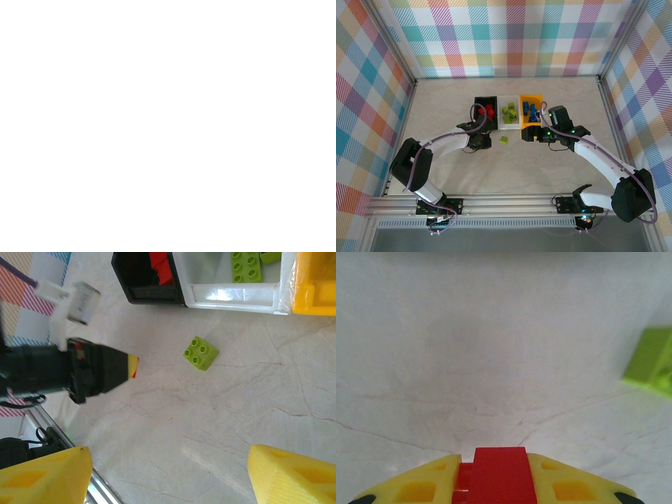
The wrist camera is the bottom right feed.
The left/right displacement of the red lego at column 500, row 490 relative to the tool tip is 0.2 cm to the right.
